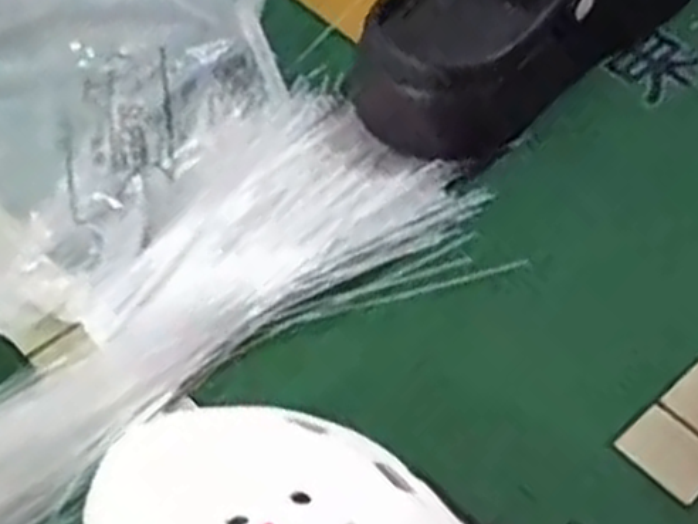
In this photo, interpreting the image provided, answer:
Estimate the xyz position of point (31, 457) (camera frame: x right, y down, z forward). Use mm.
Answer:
(-125, 77, 463)

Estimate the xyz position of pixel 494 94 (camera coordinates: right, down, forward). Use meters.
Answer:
(0.069, -0.080, 0.533)

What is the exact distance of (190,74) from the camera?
581 millimetres

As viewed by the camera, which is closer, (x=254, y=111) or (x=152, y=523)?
(x=152, y=523)

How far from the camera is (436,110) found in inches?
21.00

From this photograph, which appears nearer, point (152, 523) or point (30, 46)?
point (152, 523)

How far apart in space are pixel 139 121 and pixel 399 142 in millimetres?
125

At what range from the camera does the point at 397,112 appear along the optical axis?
54.7 cm

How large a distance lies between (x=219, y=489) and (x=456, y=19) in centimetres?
26.4

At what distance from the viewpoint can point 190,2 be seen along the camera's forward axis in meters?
0.627

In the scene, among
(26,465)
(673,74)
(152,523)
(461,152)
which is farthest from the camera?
(673,74)

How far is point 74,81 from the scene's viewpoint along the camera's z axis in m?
0.594

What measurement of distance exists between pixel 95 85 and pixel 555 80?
23.2 centimetres

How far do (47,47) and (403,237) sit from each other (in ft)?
0.734

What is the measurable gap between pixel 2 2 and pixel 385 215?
0.254m

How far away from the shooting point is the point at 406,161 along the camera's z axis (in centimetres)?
55.5

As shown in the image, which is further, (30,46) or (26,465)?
(30,46)

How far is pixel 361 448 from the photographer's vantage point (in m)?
0.407

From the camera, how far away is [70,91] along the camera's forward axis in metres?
0.592

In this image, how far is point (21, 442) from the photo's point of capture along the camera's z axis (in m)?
0.466

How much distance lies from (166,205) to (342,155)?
89mm

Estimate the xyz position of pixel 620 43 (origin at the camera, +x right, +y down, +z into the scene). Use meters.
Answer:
(0.152, -0.122, 0.622)

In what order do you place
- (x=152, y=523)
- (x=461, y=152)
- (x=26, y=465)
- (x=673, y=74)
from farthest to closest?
1. (x=673, y=74)
2. (x=461, y=152)
3. (x=26, y=465)
4. (x=152, y=523)
